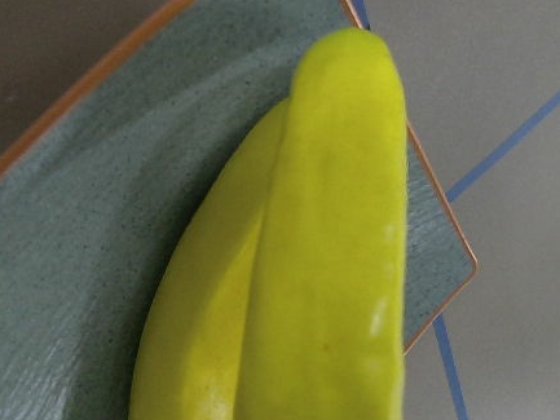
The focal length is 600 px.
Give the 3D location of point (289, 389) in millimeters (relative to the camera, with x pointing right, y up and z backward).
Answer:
(2, -37, -124)

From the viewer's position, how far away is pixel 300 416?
0.122m

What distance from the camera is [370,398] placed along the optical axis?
12.2 centimetres

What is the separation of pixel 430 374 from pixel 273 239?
1.150ft

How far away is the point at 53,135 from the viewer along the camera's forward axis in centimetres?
16.5

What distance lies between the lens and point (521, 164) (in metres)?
0.433

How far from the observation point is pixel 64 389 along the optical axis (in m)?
0.200

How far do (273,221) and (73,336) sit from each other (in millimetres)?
95

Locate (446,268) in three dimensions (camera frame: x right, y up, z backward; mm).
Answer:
(83, -29, -304)

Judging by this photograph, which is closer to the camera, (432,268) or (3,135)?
(3,135)

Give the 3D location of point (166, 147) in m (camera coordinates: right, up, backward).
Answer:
(-0.038, 0.020, -0.197)

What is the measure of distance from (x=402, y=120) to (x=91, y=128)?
0.088m

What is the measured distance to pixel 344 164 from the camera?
137 millimetres

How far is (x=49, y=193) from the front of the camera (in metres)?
0.173

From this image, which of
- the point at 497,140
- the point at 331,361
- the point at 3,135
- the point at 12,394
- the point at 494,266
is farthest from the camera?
the point at 494,266

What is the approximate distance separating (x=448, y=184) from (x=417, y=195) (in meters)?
0.119

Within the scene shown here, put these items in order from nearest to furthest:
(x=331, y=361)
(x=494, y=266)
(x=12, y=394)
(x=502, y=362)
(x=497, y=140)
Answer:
1. (x=331, y=361)
2. (x=12, y=394)
3. (x=497, y=140)
4. (x=494, y=266)
5. (x=502, y=362)

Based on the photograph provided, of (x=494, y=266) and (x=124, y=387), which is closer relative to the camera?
(x=124, y=387)

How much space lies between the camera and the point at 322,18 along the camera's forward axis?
0.206 m

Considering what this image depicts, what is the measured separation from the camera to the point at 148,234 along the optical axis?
0.205 meters

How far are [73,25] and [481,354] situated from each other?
408 millimetres

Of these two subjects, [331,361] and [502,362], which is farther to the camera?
[502,362]

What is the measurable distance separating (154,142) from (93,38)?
5.7 centimetres
